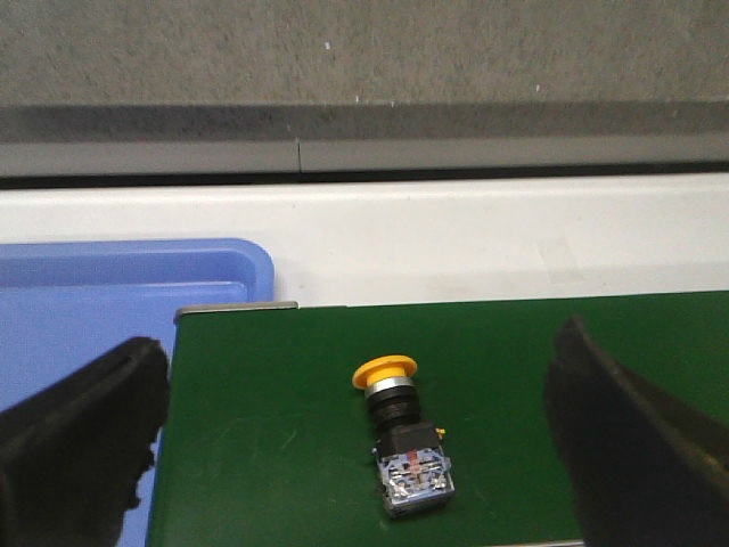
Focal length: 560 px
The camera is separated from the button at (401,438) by twenty-nine centimetres.
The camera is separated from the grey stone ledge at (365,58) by fifty-one centimetres.
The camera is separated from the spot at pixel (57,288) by forty-four centimetres.
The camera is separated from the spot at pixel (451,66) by fifty-one centimetres.
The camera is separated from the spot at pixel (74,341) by forty-one centimetres.
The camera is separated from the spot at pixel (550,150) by fifty-two centimetres.
